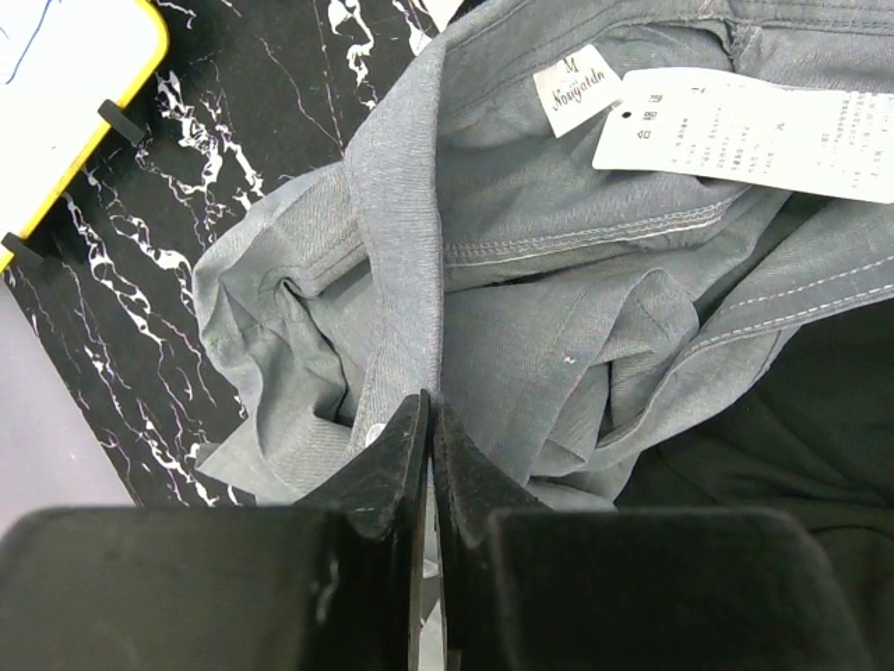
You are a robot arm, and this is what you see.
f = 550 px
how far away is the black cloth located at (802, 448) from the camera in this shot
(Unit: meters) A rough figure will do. Looks like 0.25 m.
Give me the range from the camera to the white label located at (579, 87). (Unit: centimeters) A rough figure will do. I'd say 21 cm.
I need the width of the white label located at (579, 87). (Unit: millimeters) Probably around 30 mm.
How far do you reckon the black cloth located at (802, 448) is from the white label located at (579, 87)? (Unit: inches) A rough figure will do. 8 in
